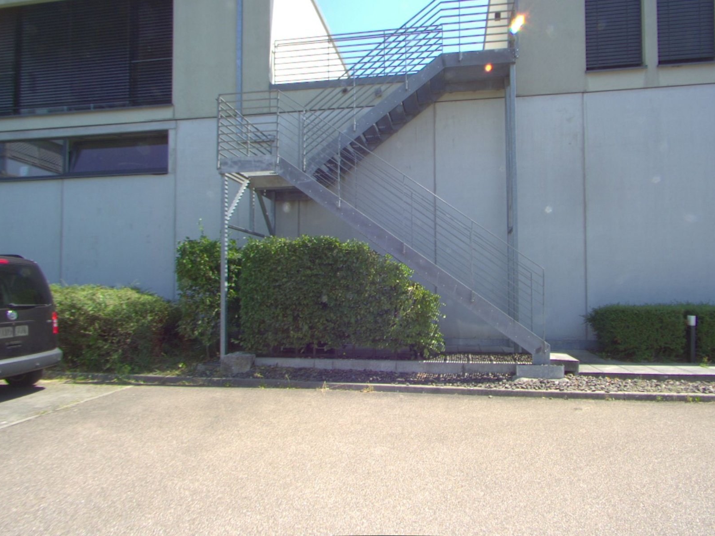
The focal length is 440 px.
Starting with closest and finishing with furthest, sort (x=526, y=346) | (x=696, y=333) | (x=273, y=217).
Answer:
(x=526, y=346)
(x=696, y=333)
(x=273, y=217)

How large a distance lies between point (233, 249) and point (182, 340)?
2.00m

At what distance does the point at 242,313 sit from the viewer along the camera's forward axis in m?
8.23

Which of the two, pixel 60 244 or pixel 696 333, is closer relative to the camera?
pixel 696 333

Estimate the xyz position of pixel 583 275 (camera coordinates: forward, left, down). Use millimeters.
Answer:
(8167, -4339, 142)

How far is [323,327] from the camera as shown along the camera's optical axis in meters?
6.82

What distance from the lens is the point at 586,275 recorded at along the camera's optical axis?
8152mm

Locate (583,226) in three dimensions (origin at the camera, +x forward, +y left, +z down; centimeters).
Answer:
(819, -435, -77)

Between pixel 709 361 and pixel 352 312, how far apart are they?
18.8 ft

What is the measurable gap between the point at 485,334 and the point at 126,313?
639cm

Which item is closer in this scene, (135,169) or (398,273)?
(398,273)

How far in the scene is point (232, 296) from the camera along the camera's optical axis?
7.68 meters

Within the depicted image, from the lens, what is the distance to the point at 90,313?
24.4 ft

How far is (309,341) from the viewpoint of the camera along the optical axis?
6944 mm

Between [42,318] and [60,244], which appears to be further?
[60,244]

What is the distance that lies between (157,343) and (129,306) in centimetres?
75

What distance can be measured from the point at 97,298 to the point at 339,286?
408cm

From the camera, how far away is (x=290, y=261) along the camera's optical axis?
6.92m

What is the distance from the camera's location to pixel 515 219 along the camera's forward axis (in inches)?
295

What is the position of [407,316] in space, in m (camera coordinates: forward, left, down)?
(6.64, -0.76, 0.70)

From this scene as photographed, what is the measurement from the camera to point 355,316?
6.76m

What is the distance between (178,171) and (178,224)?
1144 mm

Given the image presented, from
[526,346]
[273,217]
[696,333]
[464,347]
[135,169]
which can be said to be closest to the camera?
[526,346]
